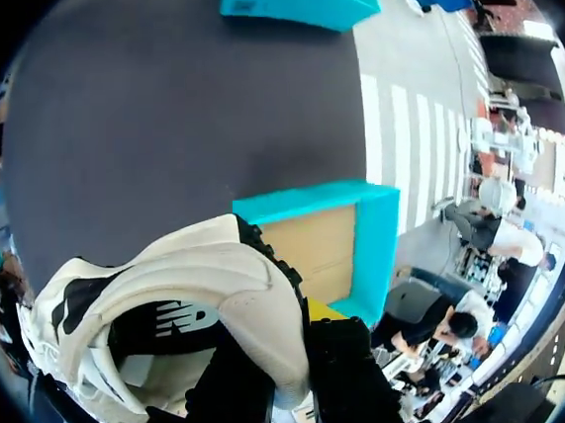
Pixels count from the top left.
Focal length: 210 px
Between the open box @ (x=329, y=240) and point (x=462, y=299), the distance is 199.3 centimetres.
Relative to the camera, point (x=303, y=144) is deeper than point (x=152, y=241) by 7.0 centimetres.
From the lens, the open box @ (x=329, y=240) is about 49.8 centimetres away.
The picture puts point (x=297, y=125) at a depth of 39.6 centimetres.
